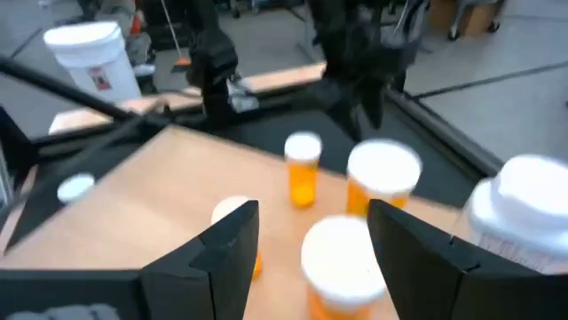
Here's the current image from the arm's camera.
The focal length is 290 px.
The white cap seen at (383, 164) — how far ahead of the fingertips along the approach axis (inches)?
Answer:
Approximately 3.1 inches.
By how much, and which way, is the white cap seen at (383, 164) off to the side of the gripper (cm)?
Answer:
Something like 5.3 centimetres to the right.
